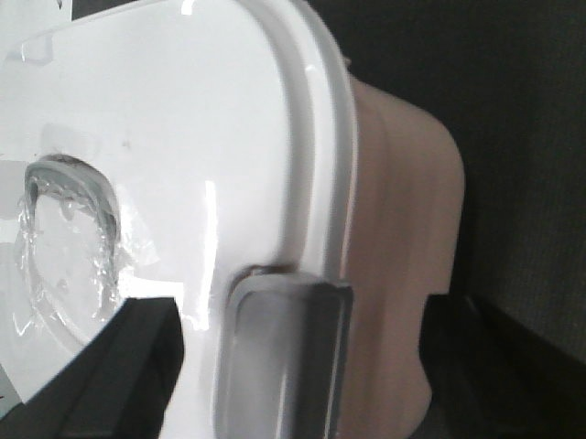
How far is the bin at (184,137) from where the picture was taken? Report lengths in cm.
15.1 cm

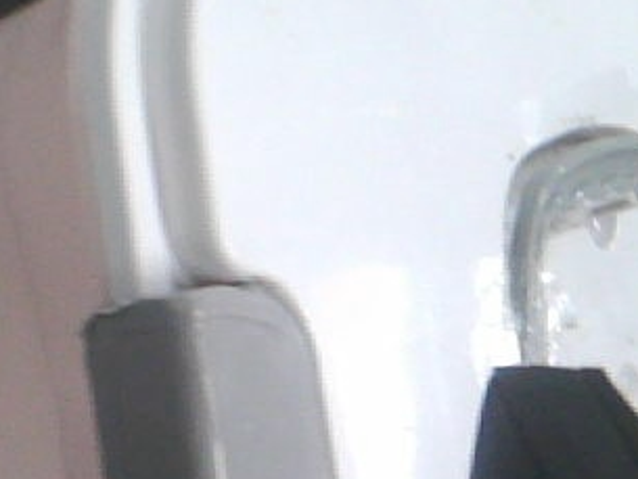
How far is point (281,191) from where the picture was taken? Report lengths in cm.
17.5 cm

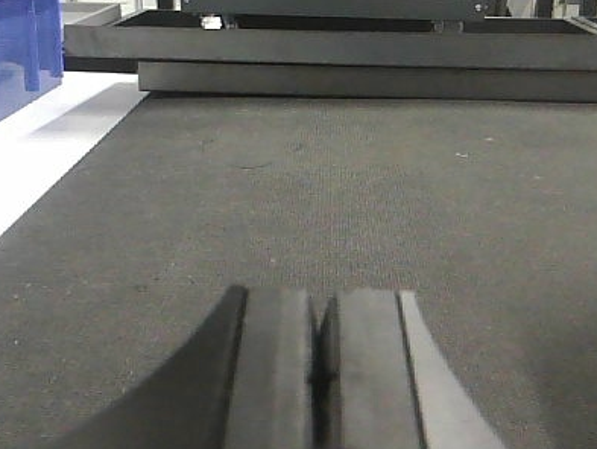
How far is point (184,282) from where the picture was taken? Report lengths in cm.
49.7 cm

